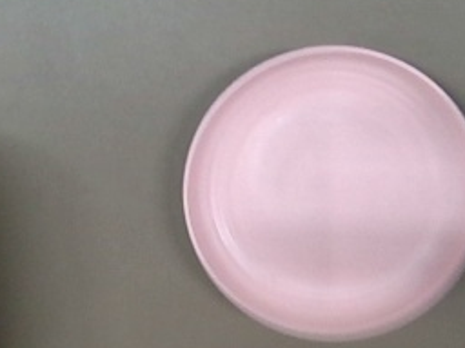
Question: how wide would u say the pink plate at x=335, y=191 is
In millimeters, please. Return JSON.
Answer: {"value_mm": 202}

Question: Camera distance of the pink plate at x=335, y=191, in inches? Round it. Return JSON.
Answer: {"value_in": 19}

